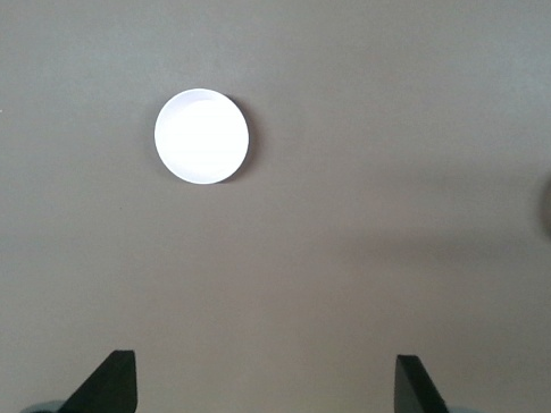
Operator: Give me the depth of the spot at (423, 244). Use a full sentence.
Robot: The spot at (423, 244) is at a depth of 0.606 m.
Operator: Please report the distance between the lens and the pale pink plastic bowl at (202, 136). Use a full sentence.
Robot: From where the picture was taken, the pale pink plastic bowl at (202, 136) is about 0.600 m away.
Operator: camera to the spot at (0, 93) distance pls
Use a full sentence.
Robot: The camera is separated from the spot at (0, 93) by 0.613 m.
